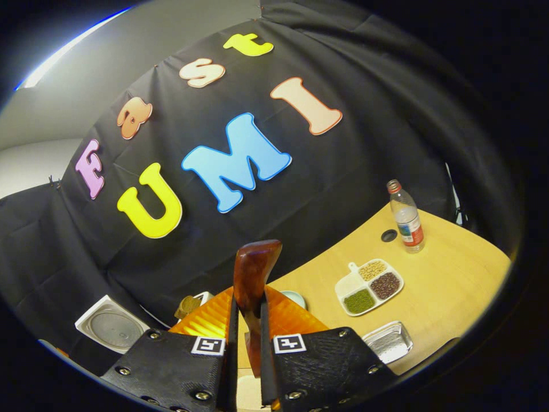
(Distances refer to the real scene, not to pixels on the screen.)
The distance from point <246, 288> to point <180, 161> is 76.5cm.
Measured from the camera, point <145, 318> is 73.2cm away.
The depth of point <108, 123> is 62.8cm.
